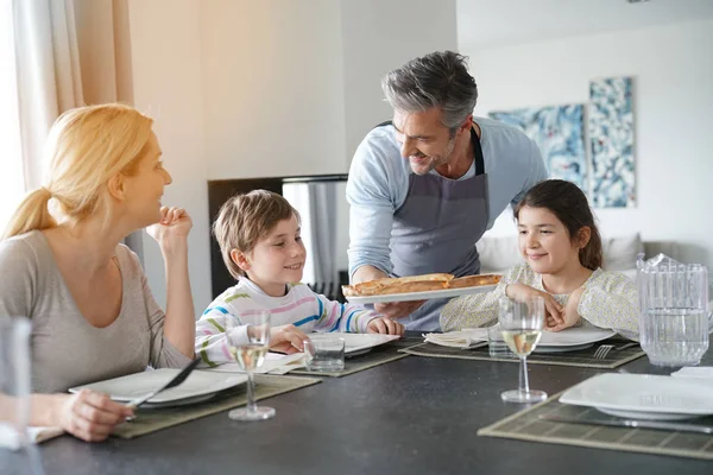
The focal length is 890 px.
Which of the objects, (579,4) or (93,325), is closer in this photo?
(93,325)

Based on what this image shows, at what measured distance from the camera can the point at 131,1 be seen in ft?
11.8

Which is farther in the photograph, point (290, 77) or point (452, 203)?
point (290, 77)

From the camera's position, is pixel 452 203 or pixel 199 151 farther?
pixel 199 151

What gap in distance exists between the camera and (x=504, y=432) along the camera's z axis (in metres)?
1.26

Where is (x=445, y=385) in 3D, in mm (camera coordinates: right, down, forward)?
(162, 271, 1635)

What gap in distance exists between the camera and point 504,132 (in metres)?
2.83

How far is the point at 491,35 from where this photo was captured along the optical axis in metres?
7.68

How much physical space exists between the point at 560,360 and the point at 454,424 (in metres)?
0.59

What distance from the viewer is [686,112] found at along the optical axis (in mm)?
7477

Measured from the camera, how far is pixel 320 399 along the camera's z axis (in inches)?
61.2

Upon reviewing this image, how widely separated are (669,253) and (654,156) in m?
0.84

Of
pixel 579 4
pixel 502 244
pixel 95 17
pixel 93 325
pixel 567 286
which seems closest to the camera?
pixel 93 325

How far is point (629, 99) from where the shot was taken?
759cm

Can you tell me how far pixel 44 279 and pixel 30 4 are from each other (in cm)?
189

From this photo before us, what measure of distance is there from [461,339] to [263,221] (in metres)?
0.69

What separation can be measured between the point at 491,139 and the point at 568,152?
17.6ft

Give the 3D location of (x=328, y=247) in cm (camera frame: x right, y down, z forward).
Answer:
(-12, 4, 383)

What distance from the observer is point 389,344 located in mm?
2156

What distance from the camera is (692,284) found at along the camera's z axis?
1.82m

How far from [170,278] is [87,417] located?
72 cm

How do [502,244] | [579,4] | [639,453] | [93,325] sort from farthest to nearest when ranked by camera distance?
[502,244] > [579,4] > [93,325] > [639,453]

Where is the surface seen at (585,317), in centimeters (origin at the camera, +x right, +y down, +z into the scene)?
(54, 19, 211)
